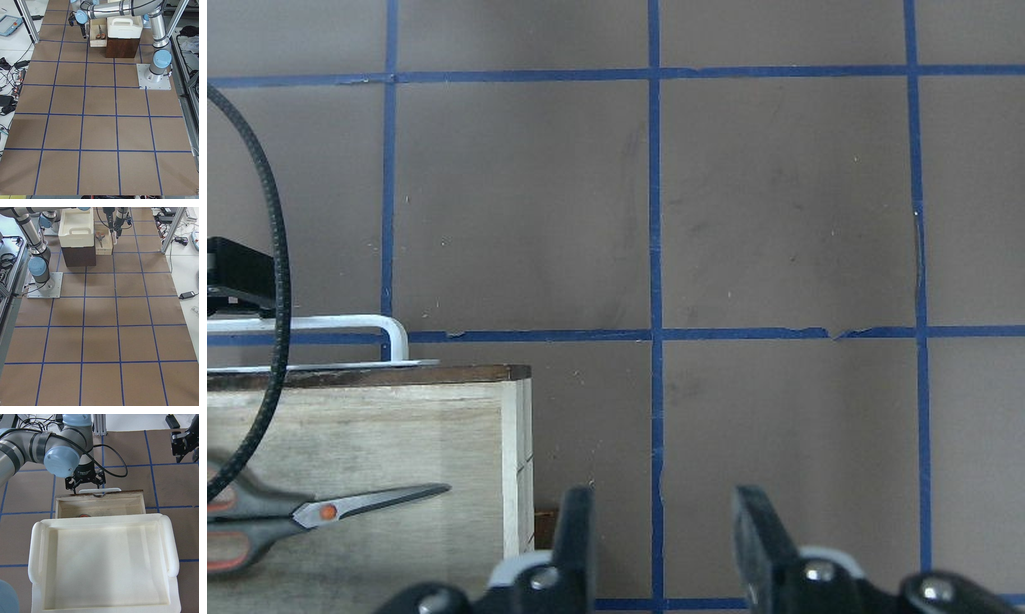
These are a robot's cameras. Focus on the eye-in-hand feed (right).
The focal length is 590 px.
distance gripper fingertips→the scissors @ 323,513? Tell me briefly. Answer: The scissors @ 323,513 lies roughly 28.8cm from the fingertips.
